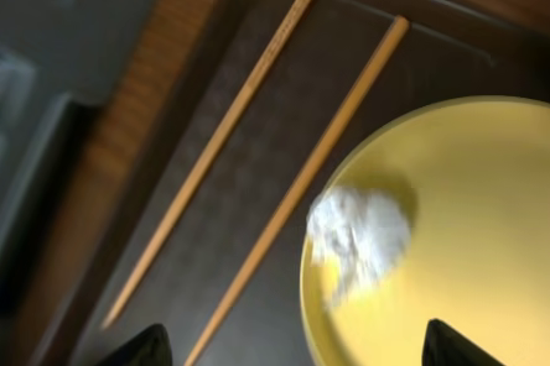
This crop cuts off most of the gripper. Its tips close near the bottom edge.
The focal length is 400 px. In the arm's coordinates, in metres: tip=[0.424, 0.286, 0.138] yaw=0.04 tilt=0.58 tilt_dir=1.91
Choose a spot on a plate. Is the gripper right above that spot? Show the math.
Plate: at (544, 262)
Where the gripper would land: (334, 301)
Gap right in the picture ≈ 0.111 m
Gap up in the picture ≈ 0.024 m
Picture right, in the arm's axes = (cos(yaw), sin(yaw)) = (cos(0.04), sin(0.04)) = (0.999, 0.040)
Picture up, in the arm's axes = (-sin(yaw), cos(yaw)) = (-0.040, 0.999)
Move = gap right × picture right + gap up × picture up = 0.111 × (0.999, 0.040) + 0.024 × (-0.040, 0.999) = (0.110, 0.028) m
Goal = tip + move = (0.424, 0.286) + (0.110, 0.028) = (0.534, 0.314) m
Distance to move = √(0.110² + 0.028²) = 0.114 m
Lined up (within 0.02 m)? 0.114 ≥ 0.02, so no
